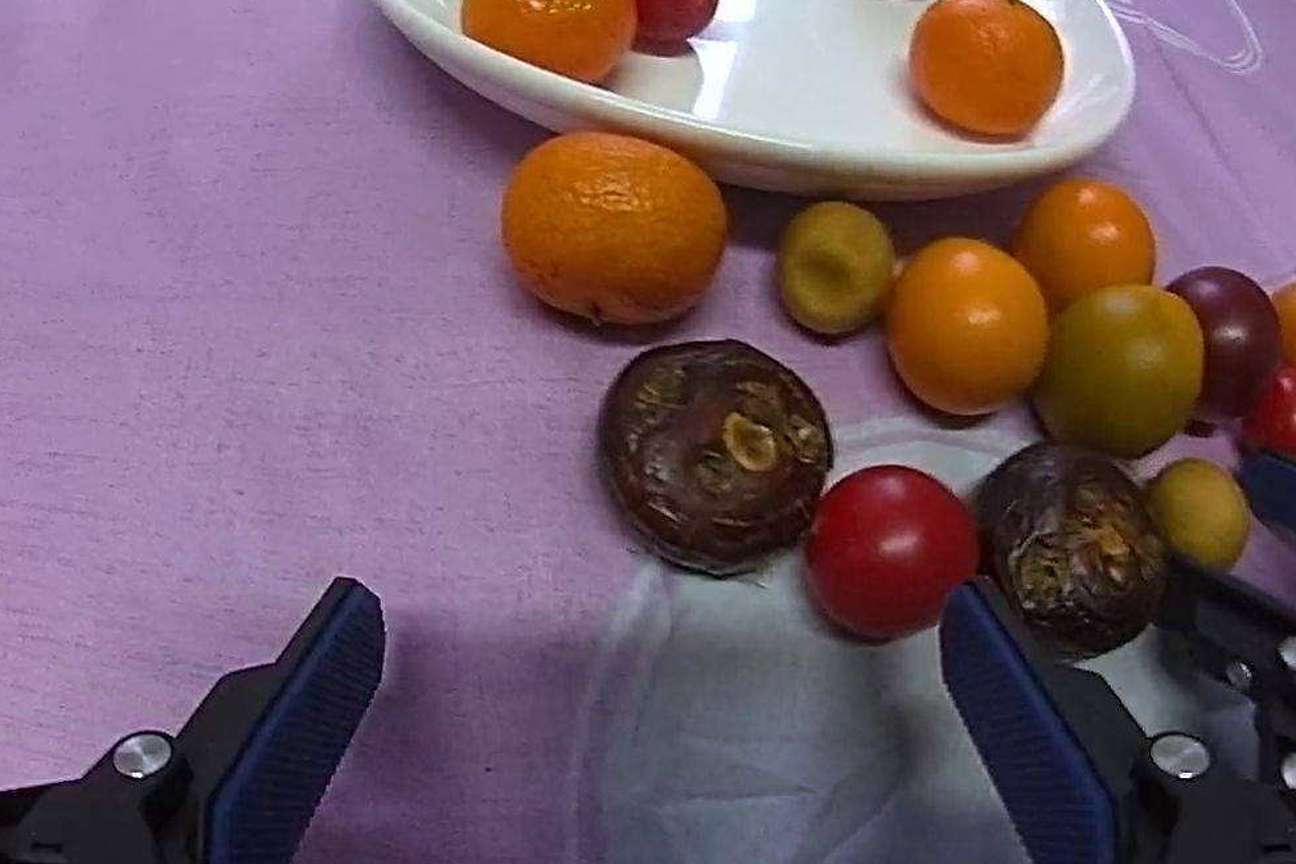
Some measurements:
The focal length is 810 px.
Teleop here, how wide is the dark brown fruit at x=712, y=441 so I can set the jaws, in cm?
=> It's about 4.0 centimetres across.
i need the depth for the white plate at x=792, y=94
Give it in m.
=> 0.215 metres or so.
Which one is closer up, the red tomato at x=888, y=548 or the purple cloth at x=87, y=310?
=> The red tomato.
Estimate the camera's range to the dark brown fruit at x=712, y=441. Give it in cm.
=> It's 13.5 centimetres away.
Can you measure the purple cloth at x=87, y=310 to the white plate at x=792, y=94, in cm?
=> Approximately 19.0 centimetres.
